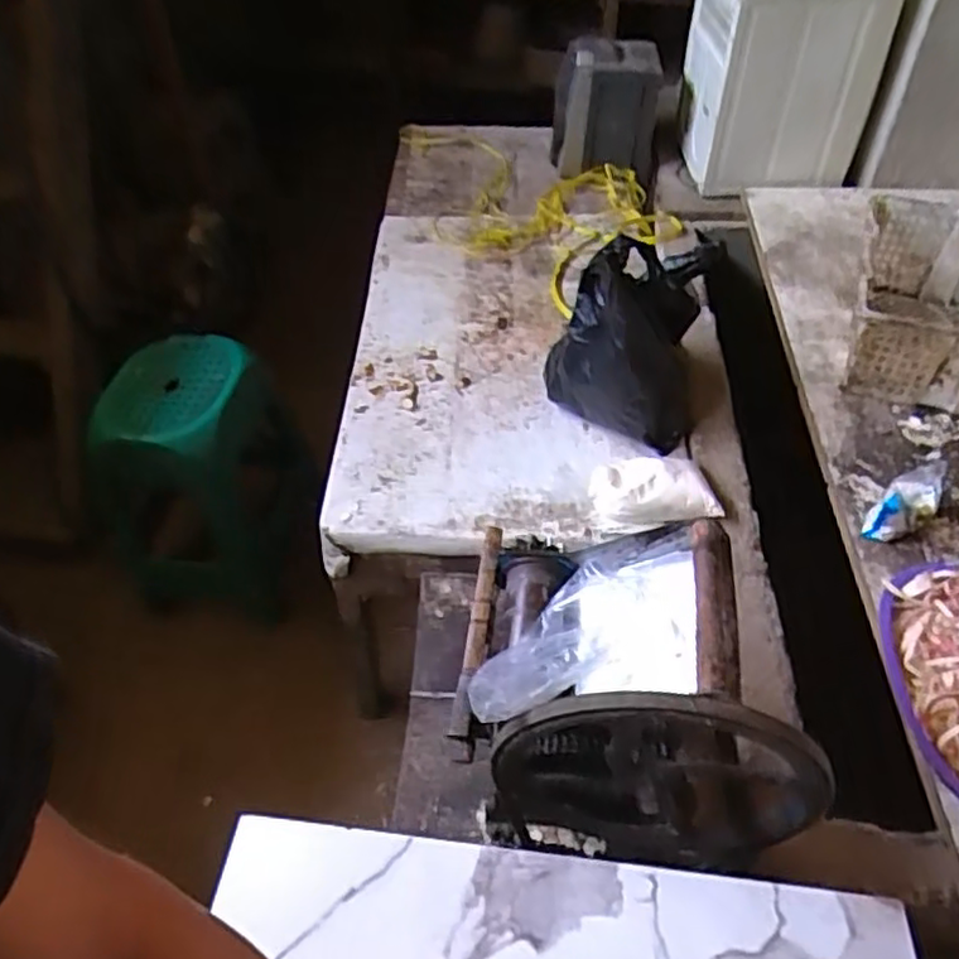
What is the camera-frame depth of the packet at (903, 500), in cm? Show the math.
Edge pixels: (860, 534), (947, 470)
Actual size across the view ≈ 14.5 cm
Size in pixels = √((947 - 860)² + (534 - 470)²) = 108 px
Focal length ≈ 800 px
Depth = focal length · actual size / size in pixels = 800 · 14.5 / 108 = 107.4 cm
